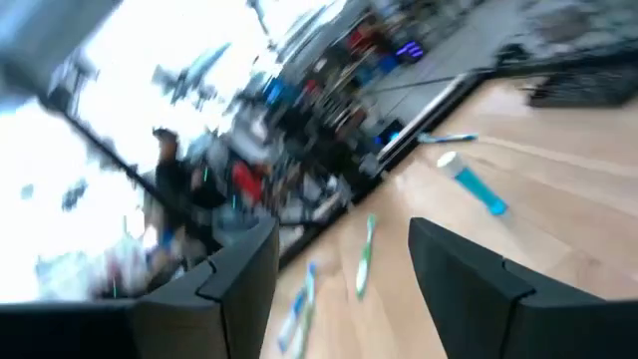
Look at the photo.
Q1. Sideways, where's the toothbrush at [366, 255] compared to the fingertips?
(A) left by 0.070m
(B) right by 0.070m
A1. (B)

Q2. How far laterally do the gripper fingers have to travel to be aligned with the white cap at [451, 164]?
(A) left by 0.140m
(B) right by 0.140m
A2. (B)

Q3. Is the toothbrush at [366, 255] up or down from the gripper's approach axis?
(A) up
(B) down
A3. (B)

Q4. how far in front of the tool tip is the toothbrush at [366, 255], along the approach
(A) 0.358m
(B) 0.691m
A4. (A)

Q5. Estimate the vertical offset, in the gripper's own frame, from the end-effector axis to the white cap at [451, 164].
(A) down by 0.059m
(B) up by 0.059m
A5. (A)

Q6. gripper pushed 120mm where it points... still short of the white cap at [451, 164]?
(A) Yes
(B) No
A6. (A)

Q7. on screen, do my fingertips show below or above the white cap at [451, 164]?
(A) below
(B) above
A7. (A)

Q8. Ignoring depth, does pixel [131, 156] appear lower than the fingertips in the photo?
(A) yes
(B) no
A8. (B)

